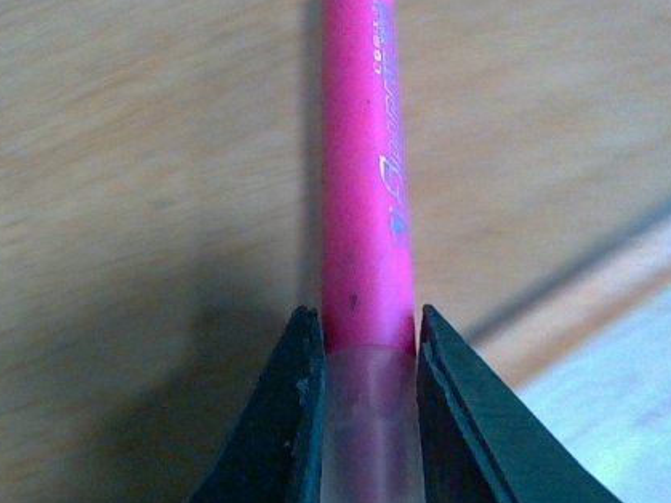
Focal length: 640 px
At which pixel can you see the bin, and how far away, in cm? No bin in view, so I can't say.
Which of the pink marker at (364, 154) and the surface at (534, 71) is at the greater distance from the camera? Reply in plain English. The surface at (534, 71), it's more distant.
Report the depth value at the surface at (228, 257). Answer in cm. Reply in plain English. About 13.2 cm from the camera.
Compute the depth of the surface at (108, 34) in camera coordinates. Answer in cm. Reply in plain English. About 16.4 cm from the camera.
